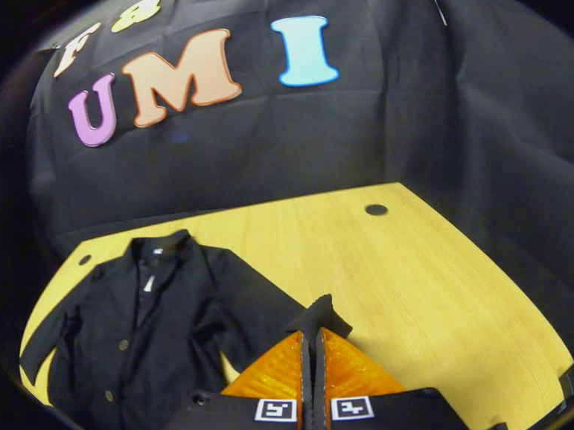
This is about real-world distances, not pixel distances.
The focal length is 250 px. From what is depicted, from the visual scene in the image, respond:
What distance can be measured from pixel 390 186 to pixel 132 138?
848 millimetres

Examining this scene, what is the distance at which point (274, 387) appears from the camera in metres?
0.076

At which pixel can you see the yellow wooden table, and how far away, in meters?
(431, 293), 0.286 meters

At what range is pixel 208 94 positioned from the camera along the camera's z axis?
63.0cm

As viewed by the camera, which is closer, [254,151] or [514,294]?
[514,294]

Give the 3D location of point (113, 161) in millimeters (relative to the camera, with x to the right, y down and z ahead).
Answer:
(-635, -249, 713)

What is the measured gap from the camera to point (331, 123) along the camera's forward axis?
0.652 m

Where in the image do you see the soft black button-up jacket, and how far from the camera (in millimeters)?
(148,323), 315 millimeters

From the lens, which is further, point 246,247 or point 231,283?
point 246,247

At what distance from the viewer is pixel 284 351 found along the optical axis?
108mm

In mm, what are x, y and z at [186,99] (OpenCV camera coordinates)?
(-311, -415, 634)

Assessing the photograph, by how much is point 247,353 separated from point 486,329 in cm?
31.7

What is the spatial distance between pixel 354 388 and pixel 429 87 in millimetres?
822

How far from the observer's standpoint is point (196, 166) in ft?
2.435

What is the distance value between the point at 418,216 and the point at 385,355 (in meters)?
0.361

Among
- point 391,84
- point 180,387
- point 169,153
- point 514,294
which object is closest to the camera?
point 180,387

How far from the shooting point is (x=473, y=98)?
50.7cm

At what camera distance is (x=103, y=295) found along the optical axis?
39.4 cm

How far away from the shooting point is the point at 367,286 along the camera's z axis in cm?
33.1
